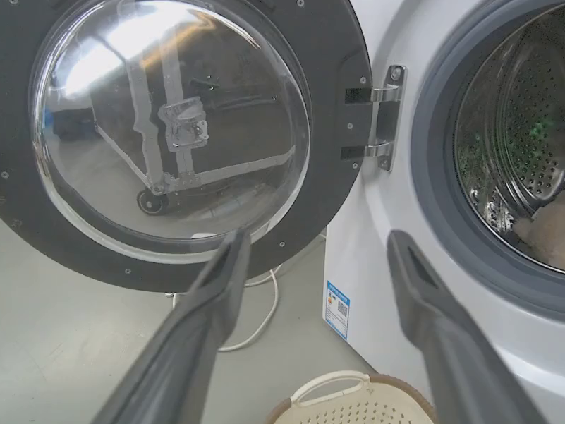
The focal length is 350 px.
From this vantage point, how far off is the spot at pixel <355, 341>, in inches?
I'd say 26 inches.
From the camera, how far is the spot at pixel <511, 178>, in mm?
Its depth is about 678 millimeters.
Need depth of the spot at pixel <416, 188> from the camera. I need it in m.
I'd estimate 0.46 meters.
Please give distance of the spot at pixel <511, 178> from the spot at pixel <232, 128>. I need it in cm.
roughly 61 centimeters
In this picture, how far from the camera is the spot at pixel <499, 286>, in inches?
Around 15 inches.
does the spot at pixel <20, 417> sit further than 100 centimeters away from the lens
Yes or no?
no
